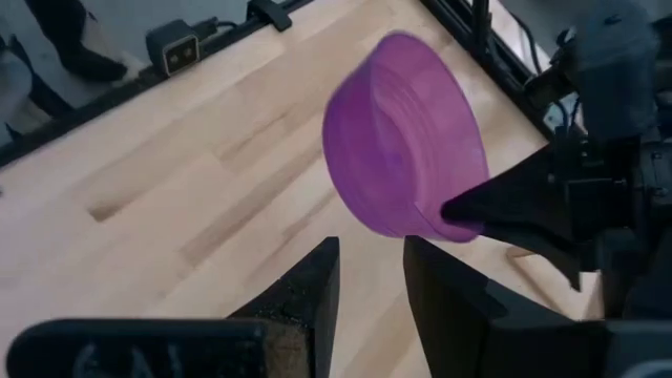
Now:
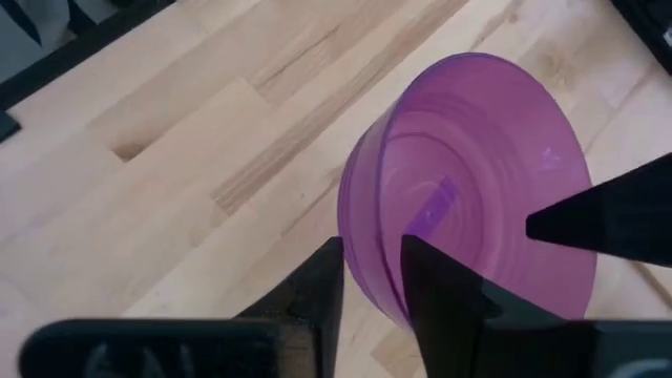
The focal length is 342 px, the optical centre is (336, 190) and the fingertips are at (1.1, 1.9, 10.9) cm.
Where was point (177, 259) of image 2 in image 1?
[147, 307]
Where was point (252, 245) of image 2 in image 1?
[215, 295]
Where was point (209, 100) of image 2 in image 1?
[179, 169]
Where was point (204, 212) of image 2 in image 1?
[171, 266]
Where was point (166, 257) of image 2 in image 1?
[134, 309]
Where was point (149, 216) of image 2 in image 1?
[120, 271]
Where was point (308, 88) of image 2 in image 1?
[265, 160]
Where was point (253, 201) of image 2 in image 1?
[216, 256]
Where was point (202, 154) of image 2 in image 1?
[172, 215]
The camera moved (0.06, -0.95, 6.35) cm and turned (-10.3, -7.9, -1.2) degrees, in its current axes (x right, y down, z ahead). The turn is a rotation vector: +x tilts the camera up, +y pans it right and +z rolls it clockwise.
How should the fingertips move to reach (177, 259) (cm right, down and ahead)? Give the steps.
In image 1: (147, 307)
Lens distortion: small, but the shift is too small to rely on once the turn is undone
Estimated depth ≈ 29.5 cm
Right of the camera = (x - centre x) * depth / focal length = (177 - 336) * 29.5 / 342 = -13.7 cm
Down from the camera = (y - centre y) * depth / focal length = (259 - 190) * 29.5 / 342 = 6.0 cm
Offset = (right, down, depth) - fingertips = (-13.7, 6.0, 29.5) - (1.1, 1.9, 10.9) = (-14.8, 4.1, 18.6) cm
Between the fingers? no
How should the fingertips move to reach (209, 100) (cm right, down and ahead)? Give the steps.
In image 1: (179, 169)
Lens distortion: small
With the camera's turn undone = (179, 169) rotated by (10.3, 7.9, 1.2) degrees = (231, 106)
Parallax in x = 231 - 209 = 22 px
Pixels from centre = 231 - 336 = -105 px
Depth = (focal length * move right - pixels from centre * move ahead) / parallax = (342 * 0.06 - (-105) * 6.35) / 22 = (20.52 - (-666.75)) / 22 = 687.27 / 22 = 31.2 cm
Right of the camera ≈ -11.8 cm
Down from the camera ≈ -8.4 cm
Offset = (right, down, depth) - fingertips = (-11.8, -8.4, 31.2) - (1.1, 1.9, 10.9) = (-12.9, -10.3, 20.3) cm
Between the fingers? no
